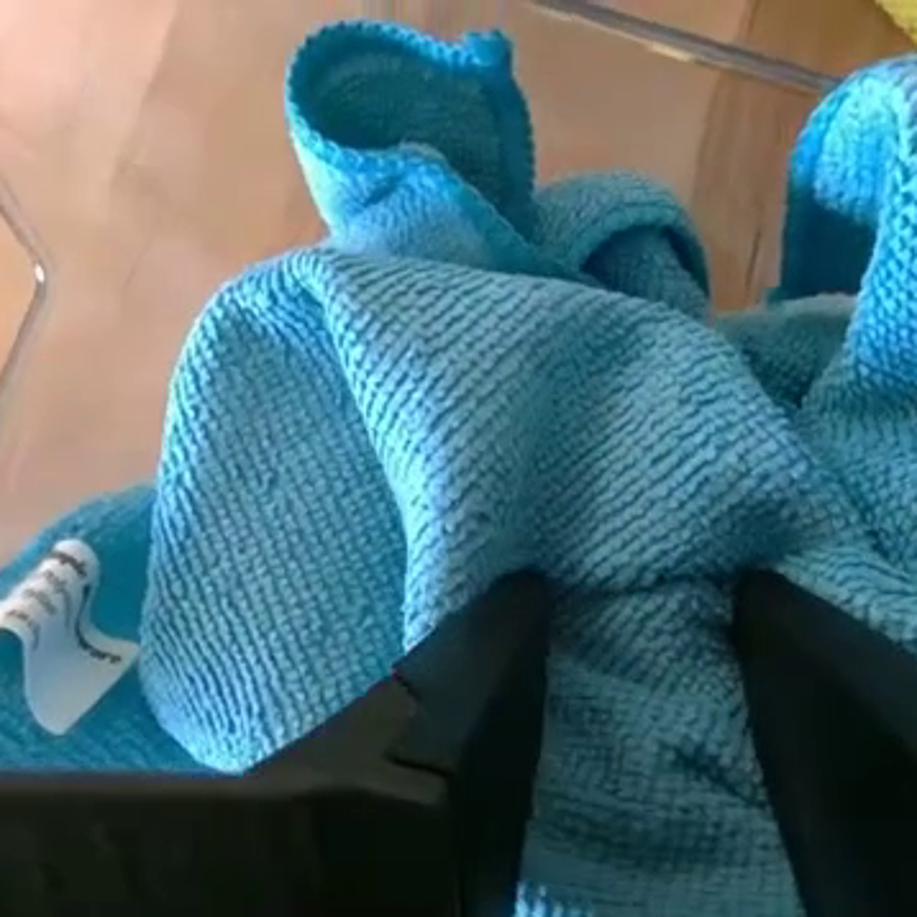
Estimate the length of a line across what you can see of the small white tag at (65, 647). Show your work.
True span ≈ 2.0 cm
Edges: (13, 591), (103, 689)
Apparent span = sqrt((103 - 13)^2 + (689 - 591)^2) = 133 px
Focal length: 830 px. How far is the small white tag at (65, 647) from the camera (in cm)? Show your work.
Depth = focal length * true span / apparent span = 830 * 2.0 / 133 = 12.5 cm
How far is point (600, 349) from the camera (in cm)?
10.9
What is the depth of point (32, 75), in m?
0.21
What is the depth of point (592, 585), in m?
0.10
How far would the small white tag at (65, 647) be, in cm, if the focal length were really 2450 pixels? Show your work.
Depth = focal length * true span / apparent span = 2450 * 2.0 / 133 = 36.8 cm
